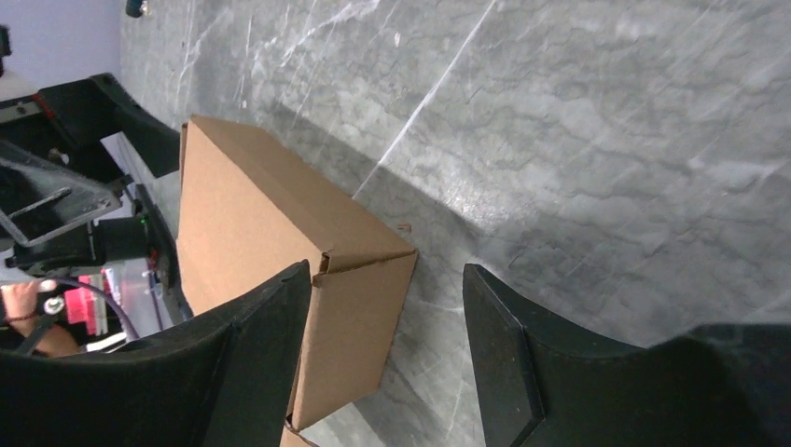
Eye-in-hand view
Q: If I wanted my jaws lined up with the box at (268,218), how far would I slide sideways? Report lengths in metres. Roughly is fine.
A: left: 0.06 meters
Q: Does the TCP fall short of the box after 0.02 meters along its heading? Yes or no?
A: yes
